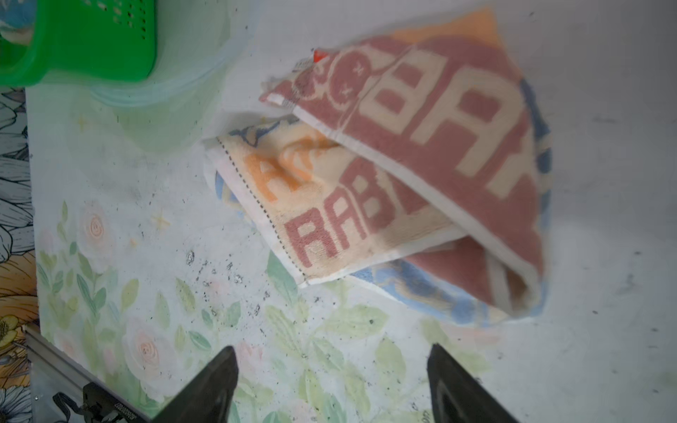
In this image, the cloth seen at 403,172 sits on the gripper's right.
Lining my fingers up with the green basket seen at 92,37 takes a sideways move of 0.20 m left.
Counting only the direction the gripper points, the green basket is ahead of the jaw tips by 0.18 m.
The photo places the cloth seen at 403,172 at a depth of 0.12 m.
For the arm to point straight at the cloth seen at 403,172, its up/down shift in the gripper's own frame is 0.06 m up.
